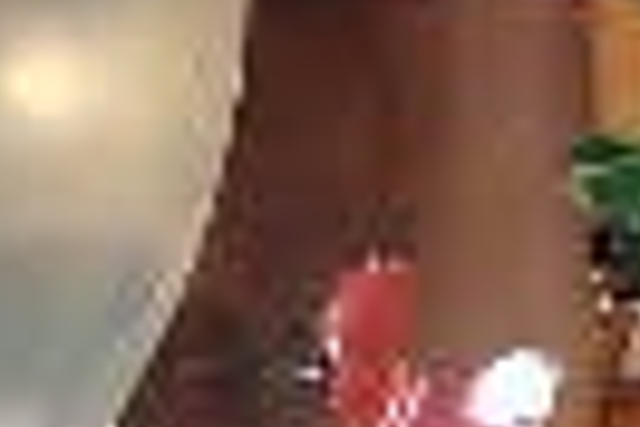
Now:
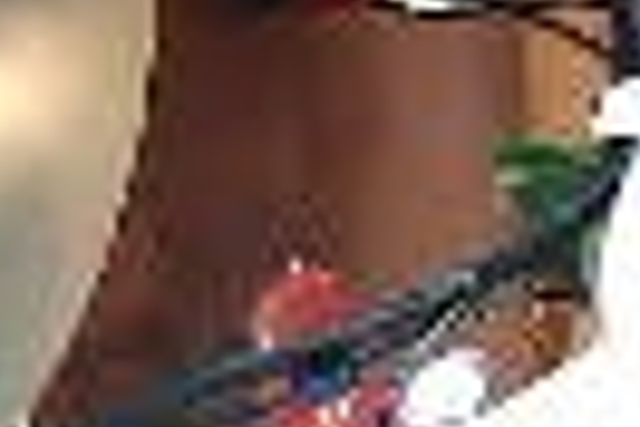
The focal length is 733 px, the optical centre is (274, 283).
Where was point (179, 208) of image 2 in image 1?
[254, 205]
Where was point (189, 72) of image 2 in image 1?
[261, 64]
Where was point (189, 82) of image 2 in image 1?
[261, 73]
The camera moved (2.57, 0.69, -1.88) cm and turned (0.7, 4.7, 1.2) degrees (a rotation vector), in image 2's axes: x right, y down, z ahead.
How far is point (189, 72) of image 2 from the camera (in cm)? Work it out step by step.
Match in image 1: (261, 64)
Lens distortion: small
Without the rotation = (261, 64) rotated by (-0.7, -4.7, -1.2) degrees = (196, 74)
Disparity in x = 196 − 189 = 7 px, too small to triangulate
Estimated depth ≈ 193.2 cm
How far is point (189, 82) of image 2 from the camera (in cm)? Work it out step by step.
Match in image 1: (261, 73)
Lens distortion: small
Without the rotation = (261, 73) rotated by (-0.7, -4.7, -1.2) degrees = (196, 83)
Disparity in x = 196 − 189 = 7 px, too small to triangulate
Estimated depth ≈ 194.5 cm
